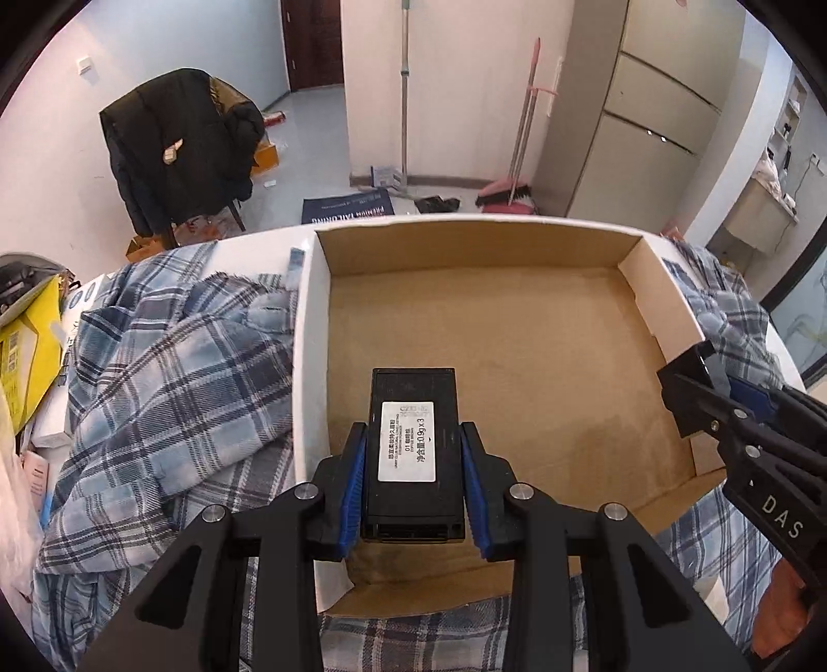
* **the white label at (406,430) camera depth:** 4.3 in
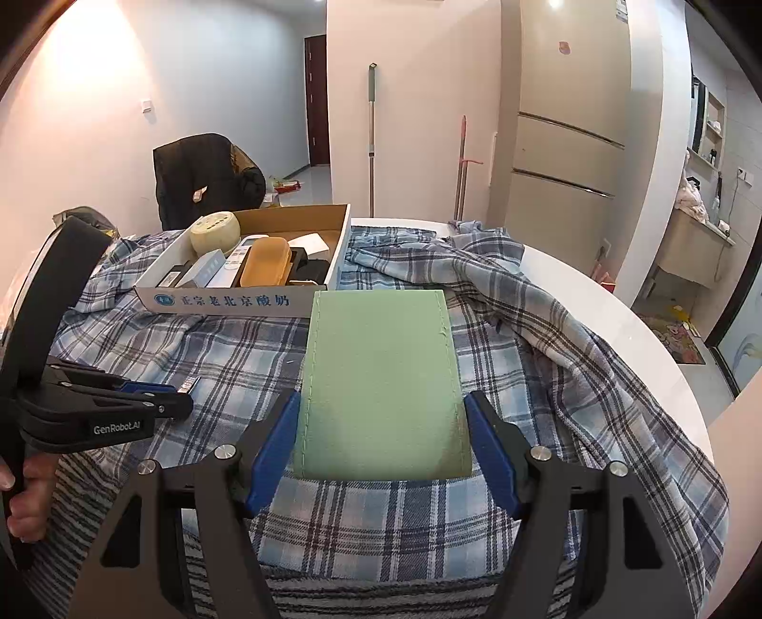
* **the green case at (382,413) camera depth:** 4.5 in
